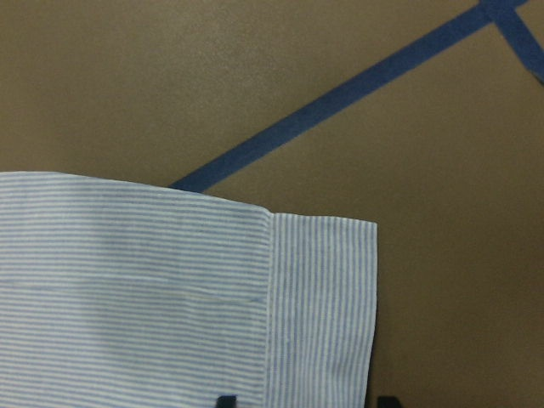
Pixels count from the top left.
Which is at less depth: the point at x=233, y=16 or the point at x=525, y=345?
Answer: the point at x=525, y=345
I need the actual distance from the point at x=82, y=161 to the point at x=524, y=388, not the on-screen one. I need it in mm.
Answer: 210 millimetres
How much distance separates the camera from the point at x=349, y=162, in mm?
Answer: 168 millimetres
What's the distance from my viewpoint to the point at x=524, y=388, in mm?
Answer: 149 millimetres
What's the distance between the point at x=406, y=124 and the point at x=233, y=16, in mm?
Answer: 93 millimetres
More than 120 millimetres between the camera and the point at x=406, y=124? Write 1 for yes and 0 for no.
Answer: 1
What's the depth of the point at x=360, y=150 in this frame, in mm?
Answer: 167 millimetres
